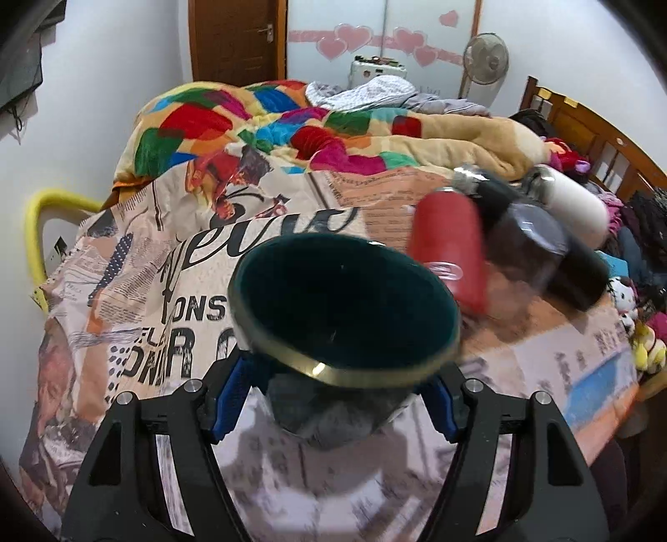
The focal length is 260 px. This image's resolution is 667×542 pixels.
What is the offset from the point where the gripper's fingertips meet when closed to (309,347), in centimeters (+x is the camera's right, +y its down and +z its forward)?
(-1.3, 0.7, 0.2)

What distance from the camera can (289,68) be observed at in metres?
1.450

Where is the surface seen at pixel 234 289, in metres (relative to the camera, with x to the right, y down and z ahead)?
(-0.030, 0.006, 0.073)

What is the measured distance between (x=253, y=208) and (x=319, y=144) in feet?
0.866

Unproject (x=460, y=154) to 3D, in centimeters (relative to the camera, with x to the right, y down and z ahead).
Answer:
(29.7, -26.9, 50.6)

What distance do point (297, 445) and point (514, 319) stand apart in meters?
0.198

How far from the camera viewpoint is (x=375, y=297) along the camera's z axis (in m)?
0.112

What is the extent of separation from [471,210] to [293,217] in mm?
162

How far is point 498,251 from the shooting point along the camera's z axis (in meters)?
0.162

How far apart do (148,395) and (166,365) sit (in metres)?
0.075

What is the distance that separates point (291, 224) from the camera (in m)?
0.240

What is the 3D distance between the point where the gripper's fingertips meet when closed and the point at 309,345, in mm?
14

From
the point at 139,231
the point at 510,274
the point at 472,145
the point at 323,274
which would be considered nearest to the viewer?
the point at 323,274

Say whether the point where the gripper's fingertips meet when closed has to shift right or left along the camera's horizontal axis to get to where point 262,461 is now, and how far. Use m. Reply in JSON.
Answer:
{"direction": "left", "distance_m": 0.043}

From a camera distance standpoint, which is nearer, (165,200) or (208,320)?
(208,320)

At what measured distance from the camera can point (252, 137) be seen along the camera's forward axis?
1.794ft

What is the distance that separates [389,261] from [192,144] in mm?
497

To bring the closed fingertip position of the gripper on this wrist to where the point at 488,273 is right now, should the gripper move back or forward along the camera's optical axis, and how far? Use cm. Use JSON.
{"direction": "forward", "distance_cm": 4.4}

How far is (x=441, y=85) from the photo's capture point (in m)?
1.587

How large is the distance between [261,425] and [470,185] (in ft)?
0.852

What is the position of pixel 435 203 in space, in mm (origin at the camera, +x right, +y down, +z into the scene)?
(77, -49, 178)

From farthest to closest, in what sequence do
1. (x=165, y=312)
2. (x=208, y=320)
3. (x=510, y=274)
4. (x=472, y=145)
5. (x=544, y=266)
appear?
(x=472, y=145) → (x=165, y=312) → (x=208, y=320) → (x=510, y=274) → (x=544, y=266)

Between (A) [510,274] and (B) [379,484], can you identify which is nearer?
(B) [379,484]

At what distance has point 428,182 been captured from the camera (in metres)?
0.420

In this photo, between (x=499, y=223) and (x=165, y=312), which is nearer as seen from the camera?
(x=499, y=223)

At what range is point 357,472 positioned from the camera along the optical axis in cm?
11.7

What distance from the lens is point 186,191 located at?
0.375 meters
